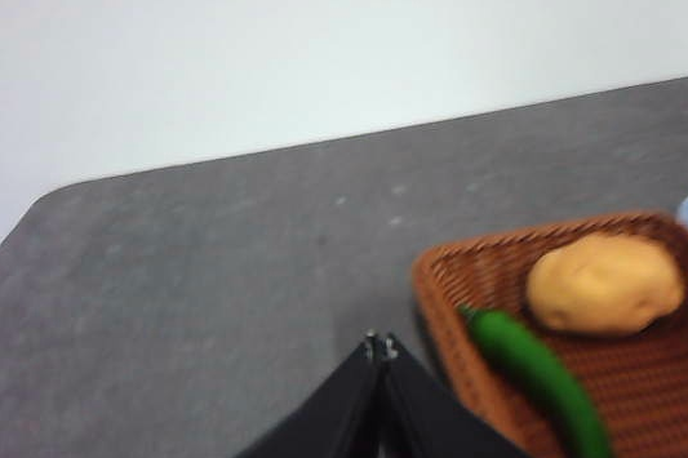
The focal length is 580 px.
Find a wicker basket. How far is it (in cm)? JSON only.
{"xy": [687, 392], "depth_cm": 34.1}
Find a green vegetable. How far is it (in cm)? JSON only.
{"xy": [513, 350], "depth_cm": 34.4}
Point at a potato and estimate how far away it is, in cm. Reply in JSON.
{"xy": [604, 285], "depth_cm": 35.6}
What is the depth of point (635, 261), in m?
0.36
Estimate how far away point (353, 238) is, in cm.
57.2
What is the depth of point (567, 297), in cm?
36.3
